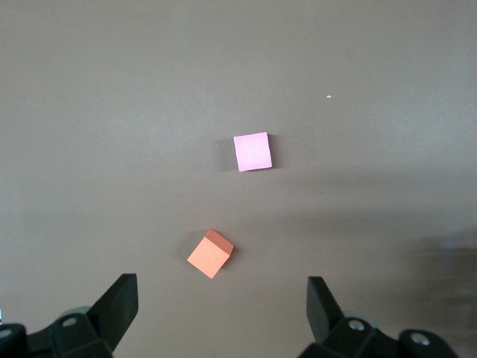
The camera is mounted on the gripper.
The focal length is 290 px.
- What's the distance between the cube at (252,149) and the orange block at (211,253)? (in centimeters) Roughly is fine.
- I get 21 cm.
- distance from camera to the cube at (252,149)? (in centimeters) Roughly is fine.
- Around 52 cm.
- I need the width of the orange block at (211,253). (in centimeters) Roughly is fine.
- 6 cm, roughly.
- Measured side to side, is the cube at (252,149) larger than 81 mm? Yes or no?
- no
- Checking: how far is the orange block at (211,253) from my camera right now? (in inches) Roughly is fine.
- About 21 in from the camera.
